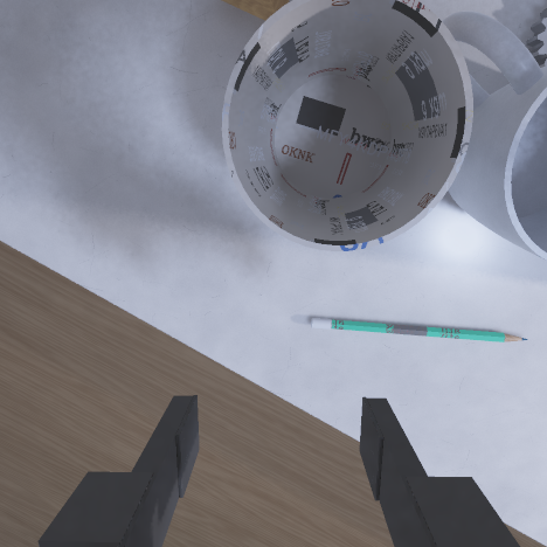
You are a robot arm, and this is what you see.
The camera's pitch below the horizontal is 70 deg.
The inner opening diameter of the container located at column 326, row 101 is 78mm.
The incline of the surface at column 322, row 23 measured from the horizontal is 89 deg.
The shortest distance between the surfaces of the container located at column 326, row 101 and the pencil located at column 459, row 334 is 80mm.
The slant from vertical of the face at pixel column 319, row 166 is 90 deg.
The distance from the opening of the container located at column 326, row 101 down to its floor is 102mm.
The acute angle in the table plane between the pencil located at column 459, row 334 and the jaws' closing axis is 2 deg.
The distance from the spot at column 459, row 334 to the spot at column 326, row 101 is 173mm.
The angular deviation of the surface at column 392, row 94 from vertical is 5 deg.
